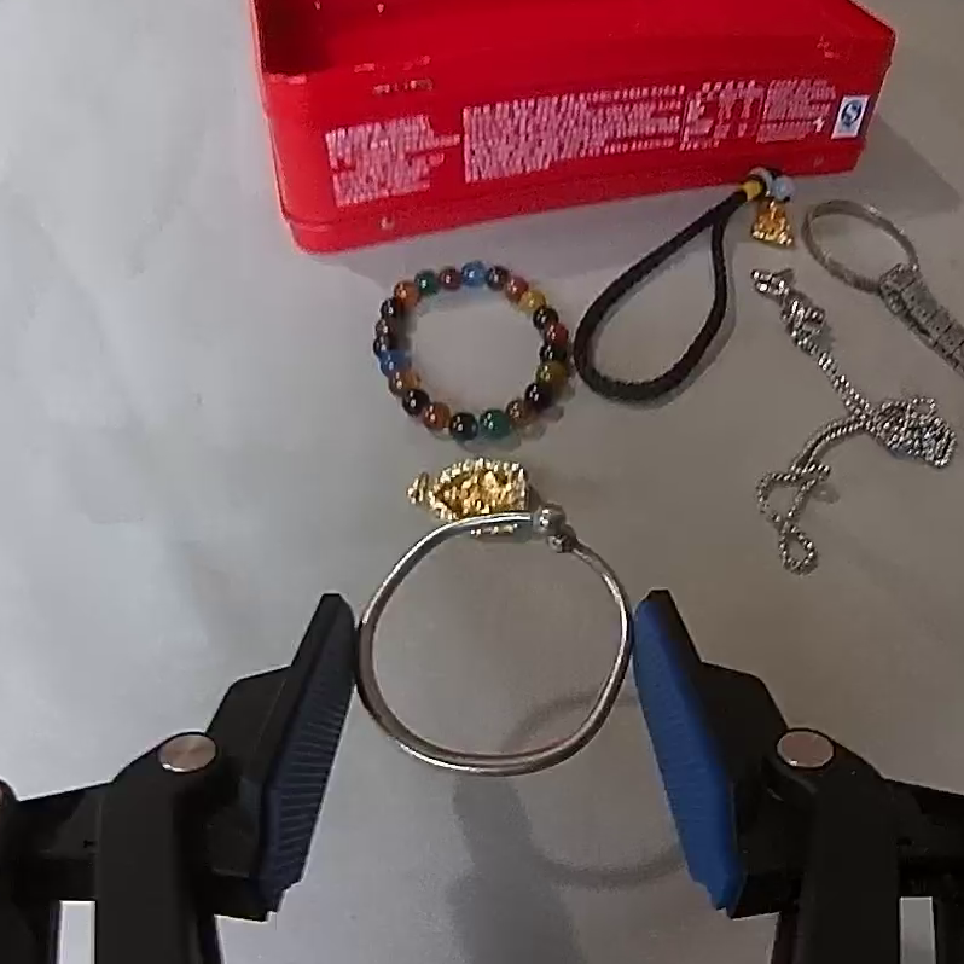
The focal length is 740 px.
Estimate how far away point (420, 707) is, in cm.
15.3
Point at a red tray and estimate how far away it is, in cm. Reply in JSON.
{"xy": [504, 51], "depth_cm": 20.5}
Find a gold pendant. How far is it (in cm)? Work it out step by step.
Location: (477, 488)
Opposite edges: (408, 498), (527, 480)
Size in pixels = sqrt((527 - 408)**2 + (498 - 480)**2) = 120 px
Actual size ~ 3.0 cm
Distance = focal length * actual size / size in pixels = 740 * 3.0 / 120 = 18.5 cm
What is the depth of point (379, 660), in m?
0.160
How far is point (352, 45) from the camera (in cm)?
35.3
